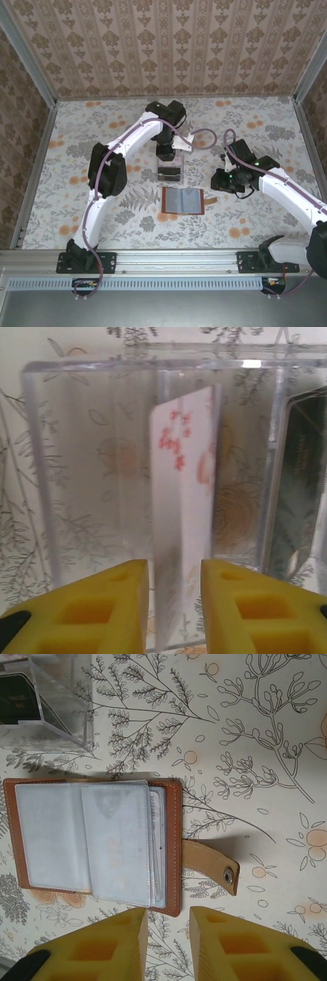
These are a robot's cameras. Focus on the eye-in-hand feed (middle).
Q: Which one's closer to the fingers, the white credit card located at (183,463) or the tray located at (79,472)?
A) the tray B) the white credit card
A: B
